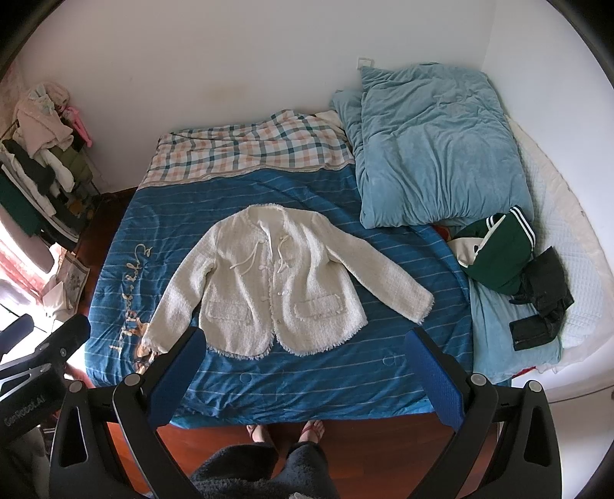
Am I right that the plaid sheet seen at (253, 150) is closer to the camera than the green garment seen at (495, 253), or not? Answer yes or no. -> No.
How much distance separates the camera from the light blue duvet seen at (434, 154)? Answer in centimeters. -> Approx. 75.0 centimeters.
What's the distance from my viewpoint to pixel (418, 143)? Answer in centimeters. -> Approx. 79.4 centimeters.
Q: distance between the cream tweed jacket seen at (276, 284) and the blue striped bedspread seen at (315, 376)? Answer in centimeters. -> Approx. 29.4 centimeters.
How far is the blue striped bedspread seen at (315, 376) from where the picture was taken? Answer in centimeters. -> Approx. 57.0 centimeters.
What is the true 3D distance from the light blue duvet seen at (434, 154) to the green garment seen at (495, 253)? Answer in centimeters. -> Approx. 43.1 centimeters.
